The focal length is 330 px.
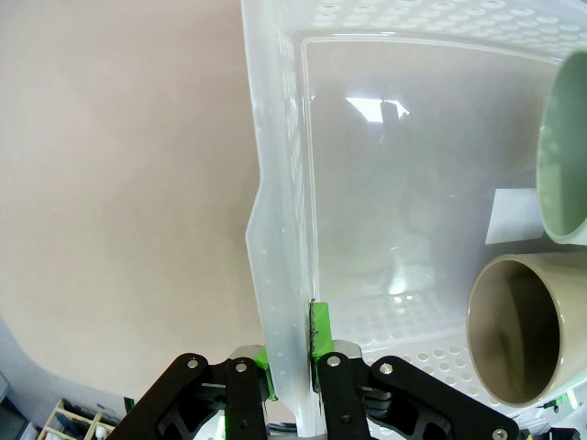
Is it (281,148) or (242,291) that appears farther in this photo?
(242,291)

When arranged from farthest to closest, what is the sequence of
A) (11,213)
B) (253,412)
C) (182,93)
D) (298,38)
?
(11,213) → (182,93) → (298,38) → (253,412)

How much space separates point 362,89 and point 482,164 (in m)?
0.085

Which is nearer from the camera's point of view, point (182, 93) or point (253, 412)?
point (253, 412)

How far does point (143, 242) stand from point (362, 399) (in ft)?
0.588

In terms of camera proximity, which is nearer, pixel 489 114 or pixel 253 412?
pixel 253 412

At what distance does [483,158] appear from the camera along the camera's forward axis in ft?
0.564

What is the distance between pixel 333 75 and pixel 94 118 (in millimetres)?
146

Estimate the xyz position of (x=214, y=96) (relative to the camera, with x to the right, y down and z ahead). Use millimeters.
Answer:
(-43, -69, 166)

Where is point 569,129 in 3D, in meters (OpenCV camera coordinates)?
(0.155, -0.053, 0.134)

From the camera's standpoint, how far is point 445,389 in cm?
8.6

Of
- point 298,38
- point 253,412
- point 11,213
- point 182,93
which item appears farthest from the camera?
point 11,213

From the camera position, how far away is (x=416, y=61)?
150mm

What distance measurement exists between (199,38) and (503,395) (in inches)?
10.57

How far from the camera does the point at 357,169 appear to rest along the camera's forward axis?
179 millimetres

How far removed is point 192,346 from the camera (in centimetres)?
26.2

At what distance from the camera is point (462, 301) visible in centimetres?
22.3

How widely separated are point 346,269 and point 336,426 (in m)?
0.140

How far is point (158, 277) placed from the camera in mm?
228

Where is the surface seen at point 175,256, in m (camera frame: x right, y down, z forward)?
(-0.081, 0.022, 0.218)

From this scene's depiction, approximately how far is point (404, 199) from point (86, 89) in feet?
0.676

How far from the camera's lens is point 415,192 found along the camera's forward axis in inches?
7.27

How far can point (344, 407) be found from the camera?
8.1 centimetres
